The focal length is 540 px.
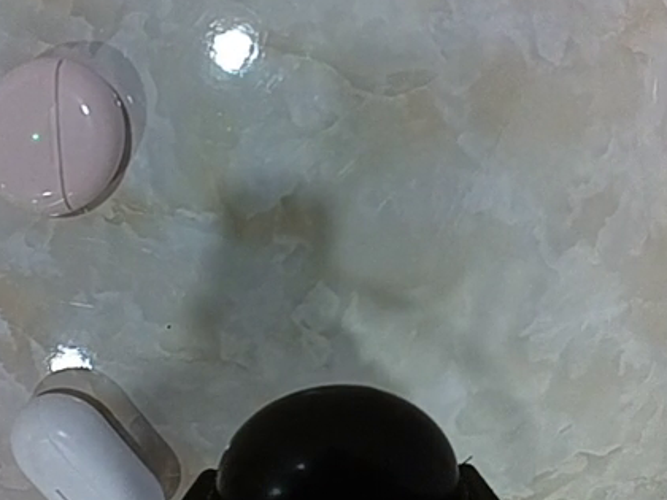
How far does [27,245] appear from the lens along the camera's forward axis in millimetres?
166

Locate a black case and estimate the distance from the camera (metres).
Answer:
[337,448], 0.077 metres

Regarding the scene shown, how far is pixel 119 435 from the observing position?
0.586 ft

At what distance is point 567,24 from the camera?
0.18m

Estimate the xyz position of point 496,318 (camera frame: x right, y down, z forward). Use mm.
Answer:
(62, 26, 199)

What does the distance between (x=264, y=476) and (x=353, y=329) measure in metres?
0.12

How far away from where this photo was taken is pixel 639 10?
0.603ft

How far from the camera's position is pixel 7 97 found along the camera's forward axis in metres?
0.14

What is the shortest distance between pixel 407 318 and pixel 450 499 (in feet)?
0.37

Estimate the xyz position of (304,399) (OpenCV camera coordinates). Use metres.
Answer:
(-0.005, 0.024, 0.083)

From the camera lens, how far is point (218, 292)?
0.18 metres

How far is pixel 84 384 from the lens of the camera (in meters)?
0.18

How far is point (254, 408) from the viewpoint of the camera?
0.19m

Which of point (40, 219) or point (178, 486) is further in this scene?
point (178, 486)

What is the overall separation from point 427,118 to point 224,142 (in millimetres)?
69

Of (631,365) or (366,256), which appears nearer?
(366,256)

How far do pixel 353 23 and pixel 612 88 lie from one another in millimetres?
106

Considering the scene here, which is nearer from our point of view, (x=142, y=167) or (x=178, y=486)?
(x=142, y=167)
